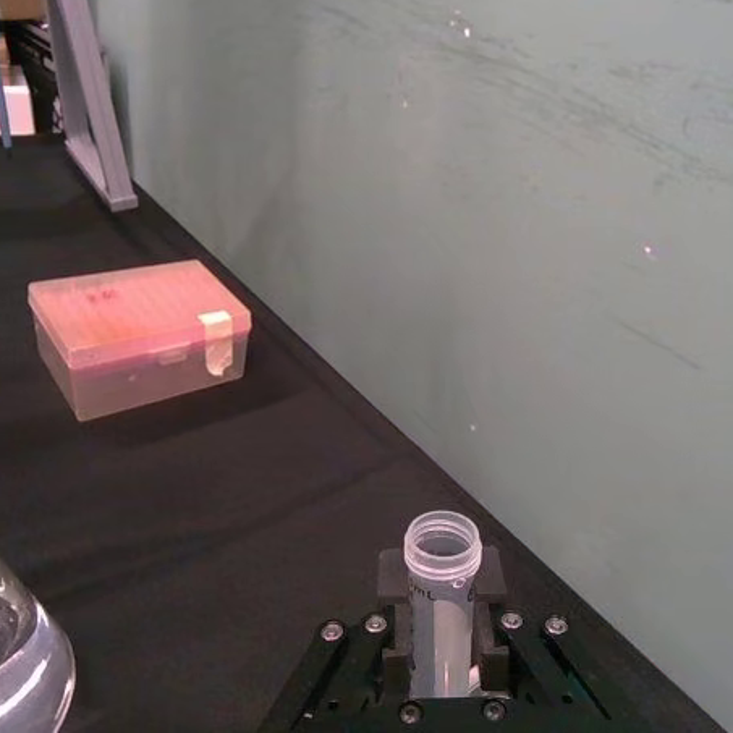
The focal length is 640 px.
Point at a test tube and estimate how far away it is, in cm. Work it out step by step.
Position in the image: (442, 539)
Edges: (411, 604), (471, 604)
Span in the image = 471 - 411 = 60 px
Real span ≈ 1.4 cm
Distance from the camera = focal length · real span / span in the image = 640 · 1.4 / 60 = 14.9 cm
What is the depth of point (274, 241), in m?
1.171
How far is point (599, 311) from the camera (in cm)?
71.3
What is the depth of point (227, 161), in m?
1.218
